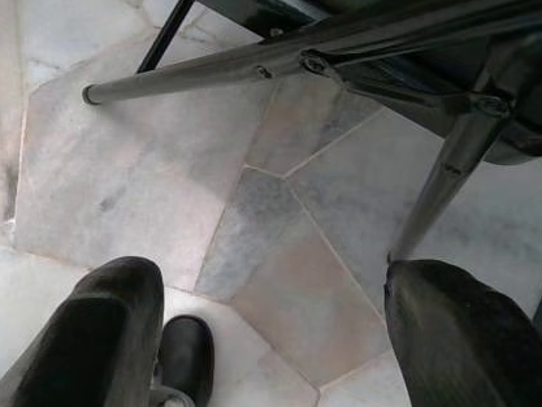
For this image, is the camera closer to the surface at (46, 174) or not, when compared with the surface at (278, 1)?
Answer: no
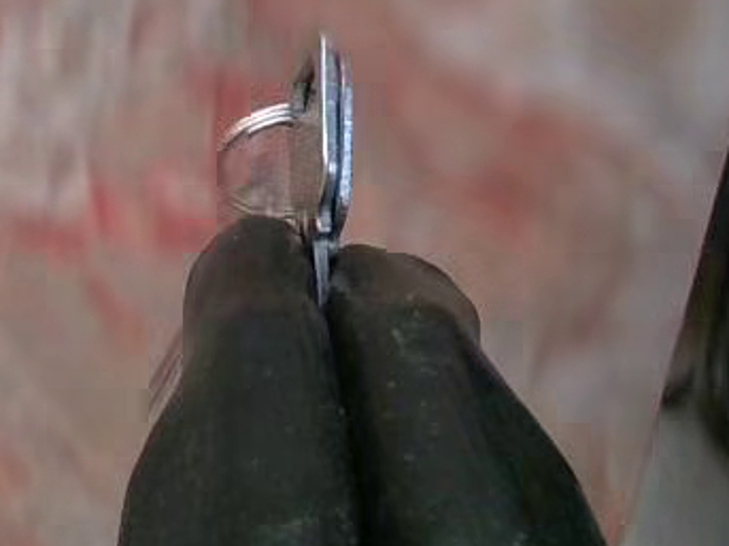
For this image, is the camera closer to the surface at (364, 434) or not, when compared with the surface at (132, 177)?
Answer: yes
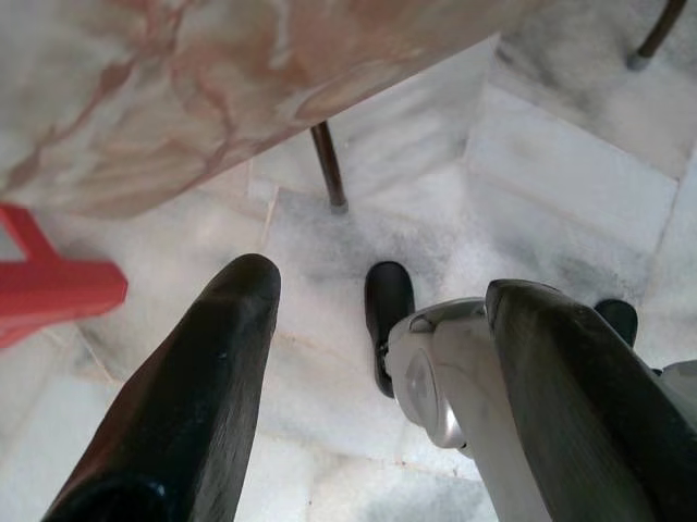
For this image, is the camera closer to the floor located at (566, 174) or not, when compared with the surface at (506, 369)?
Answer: no
